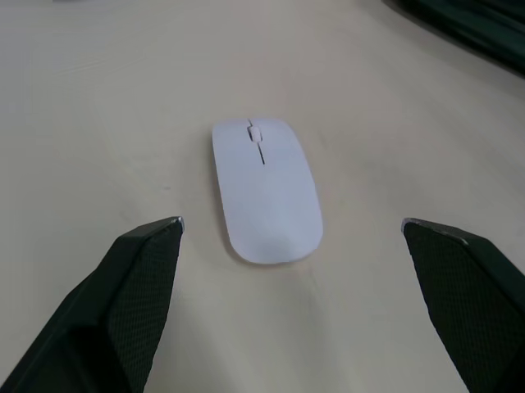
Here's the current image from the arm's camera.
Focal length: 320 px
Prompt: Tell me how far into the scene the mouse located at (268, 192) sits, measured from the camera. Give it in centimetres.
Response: The range from the camera to the mouse located at (268, 192) is 19.0cm.

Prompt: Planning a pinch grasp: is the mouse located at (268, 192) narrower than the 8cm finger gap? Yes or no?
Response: Yes.

